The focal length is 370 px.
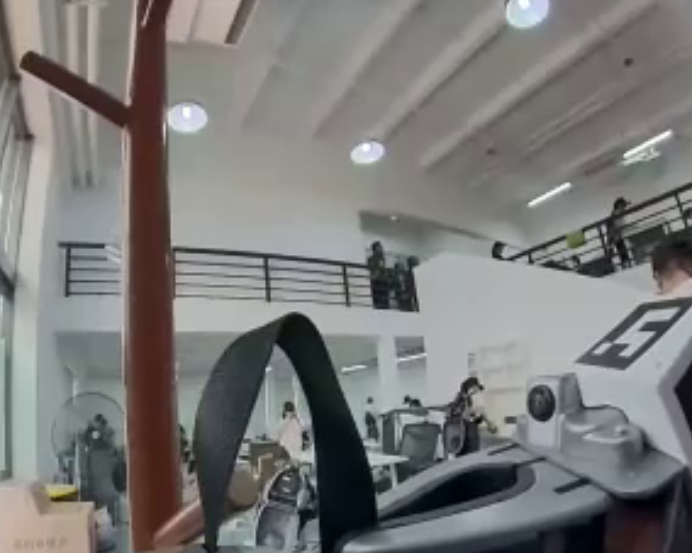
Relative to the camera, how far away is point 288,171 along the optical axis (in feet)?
20.78

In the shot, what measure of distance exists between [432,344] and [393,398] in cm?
108.8

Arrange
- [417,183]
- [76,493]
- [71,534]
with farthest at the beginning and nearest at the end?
1. [417,183]
2. [76,493]
3. [71,534]

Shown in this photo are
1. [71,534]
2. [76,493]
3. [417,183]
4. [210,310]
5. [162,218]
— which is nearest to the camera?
[162,218]

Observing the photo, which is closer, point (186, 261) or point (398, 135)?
point (186, 261)

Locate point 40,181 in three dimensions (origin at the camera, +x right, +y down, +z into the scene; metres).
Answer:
(-3.090, -1.238, 3.077)

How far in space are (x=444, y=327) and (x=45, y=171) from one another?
6.03m

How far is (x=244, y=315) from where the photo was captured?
5107 millimetres

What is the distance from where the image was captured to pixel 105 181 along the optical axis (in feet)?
14.95

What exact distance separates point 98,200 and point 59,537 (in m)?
4.40

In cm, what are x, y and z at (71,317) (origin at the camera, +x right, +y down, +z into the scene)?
(-330.3, 37.2, 365.9)

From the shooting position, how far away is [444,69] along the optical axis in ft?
17.88

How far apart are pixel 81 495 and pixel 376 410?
4.75 meters

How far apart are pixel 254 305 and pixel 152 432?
17.176 ft

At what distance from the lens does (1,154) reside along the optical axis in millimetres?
2239

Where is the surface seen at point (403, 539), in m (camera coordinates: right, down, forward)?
(0.028, 0.092, 0.118)

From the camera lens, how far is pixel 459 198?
8446 mm

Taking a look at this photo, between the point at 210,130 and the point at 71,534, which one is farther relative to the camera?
the point at 210,130

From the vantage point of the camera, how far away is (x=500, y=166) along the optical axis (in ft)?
25.55

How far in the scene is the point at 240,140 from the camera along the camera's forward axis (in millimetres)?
6002

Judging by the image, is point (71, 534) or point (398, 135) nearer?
point (71, 534)

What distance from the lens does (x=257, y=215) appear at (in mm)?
5733

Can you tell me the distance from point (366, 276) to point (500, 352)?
243.7 centimetres
